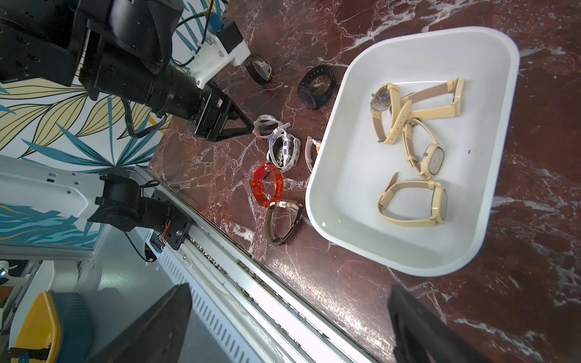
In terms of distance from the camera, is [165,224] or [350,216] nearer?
[350,216]

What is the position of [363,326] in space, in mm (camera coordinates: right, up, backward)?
(92, -162, -239)

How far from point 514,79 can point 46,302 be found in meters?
0.95

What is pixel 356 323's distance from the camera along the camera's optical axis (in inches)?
9.60

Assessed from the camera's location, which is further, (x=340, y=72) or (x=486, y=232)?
(x=340, y=72)

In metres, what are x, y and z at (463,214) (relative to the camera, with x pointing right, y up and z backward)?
(0.191, -0.036, -0.217)

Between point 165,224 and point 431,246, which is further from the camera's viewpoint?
point 165,224

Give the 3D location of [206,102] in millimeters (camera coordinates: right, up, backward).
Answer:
(-109, 98, -282)

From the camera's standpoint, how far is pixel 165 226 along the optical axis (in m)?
0.47

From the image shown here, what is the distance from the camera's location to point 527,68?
231mm

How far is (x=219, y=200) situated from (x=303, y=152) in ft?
0.67

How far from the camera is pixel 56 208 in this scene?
337 millimetres

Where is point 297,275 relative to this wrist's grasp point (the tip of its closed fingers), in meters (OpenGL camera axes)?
(0.017, -0.081, -0.203)

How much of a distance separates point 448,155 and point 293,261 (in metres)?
0.24

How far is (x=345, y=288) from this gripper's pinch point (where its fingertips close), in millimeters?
199

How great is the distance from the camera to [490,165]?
0.17 metres

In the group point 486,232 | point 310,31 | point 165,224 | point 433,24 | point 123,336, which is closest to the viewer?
point 123,336

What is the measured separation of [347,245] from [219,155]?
1.176 feet

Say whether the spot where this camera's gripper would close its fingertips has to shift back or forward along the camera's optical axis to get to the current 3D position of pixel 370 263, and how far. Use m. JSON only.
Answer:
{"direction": "forward", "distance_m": 0.159}

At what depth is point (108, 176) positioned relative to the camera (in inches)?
15.32

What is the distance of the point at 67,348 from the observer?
17.86 inches

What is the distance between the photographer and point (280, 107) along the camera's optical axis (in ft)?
1.37

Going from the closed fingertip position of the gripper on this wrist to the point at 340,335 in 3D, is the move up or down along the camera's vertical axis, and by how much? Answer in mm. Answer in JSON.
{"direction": "down", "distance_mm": 128}

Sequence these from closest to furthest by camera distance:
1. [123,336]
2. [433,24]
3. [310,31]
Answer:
[123,336] → [433,24] → [310,31]

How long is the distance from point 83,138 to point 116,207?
361mm

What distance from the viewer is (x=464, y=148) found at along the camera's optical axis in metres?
0.23

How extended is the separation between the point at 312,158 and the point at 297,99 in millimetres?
127
